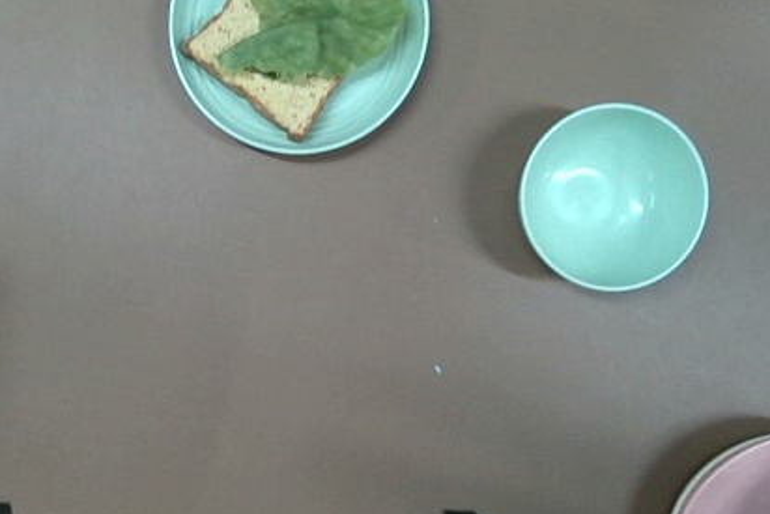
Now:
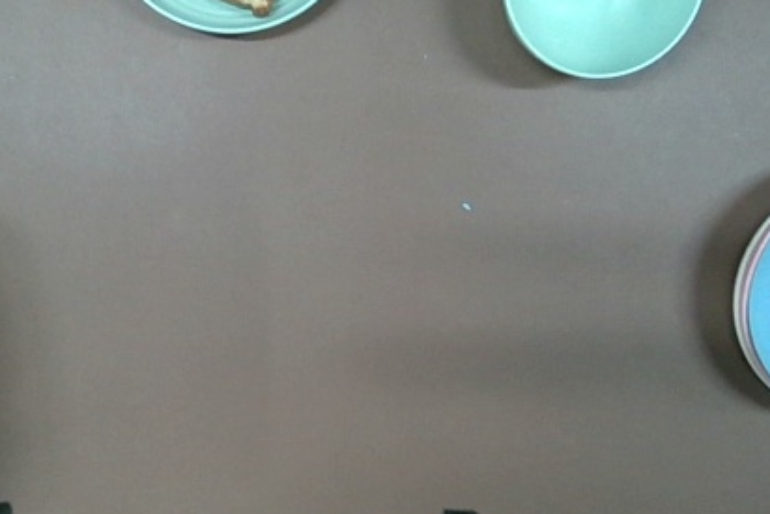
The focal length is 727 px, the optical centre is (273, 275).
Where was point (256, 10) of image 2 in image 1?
[292, 134]
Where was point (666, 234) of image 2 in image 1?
[617, 447]
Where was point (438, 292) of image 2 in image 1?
[390, 443]
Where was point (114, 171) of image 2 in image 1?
[115, 242]
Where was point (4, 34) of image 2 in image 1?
[51, 87]
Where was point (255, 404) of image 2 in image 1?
[183, 505]
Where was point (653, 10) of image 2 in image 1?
[650, 239]
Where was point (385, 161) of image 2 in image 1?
[373, 306]
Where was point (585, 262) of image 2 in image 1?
[536, 453]
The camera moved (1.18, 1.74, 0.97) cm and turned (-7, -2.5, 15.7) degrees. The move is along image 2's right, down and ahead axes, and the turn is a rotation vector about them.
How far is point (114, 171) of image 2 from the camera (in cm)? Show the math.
Match in image 1: (115, 242)
Lens distortion: small
With the camera's turn undone = (115, 242) rotated by (7, 2.5, -15.7) degrees = (131, 194)
Parallax in y = 194 - 171 = 23 px
Pixels from centre = 194 - 275 = -81 px
Depth = (focal length · move down - pixels from centre · move ahead) / parallax = (727 · 1.74 - (-81) · 0.97) / 23 = (1264.98 - (-78.57)) / 23 = 1343.55 / 23 = 58.4 cm
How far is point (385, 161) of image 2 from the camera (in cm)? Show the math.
Match in image 1: (373, 306)
Lens distortion: small
With the camera's turn undone = (373, 306) rotated by (7, 2.5, -15.7) degrees = (398, 185)
Parallax in y = 185 - 161 = 24 px
Pixels from centre = 185 - 275 = -90 px
Depth = (focal length · move down - pixels from centre · move ahead) / parallax = (727 · 1.74 - (-90) · 0.97) / 24 = (1264.98 - (-87.3)) / 24 = 1352.28 / 24 = 56.3 cm
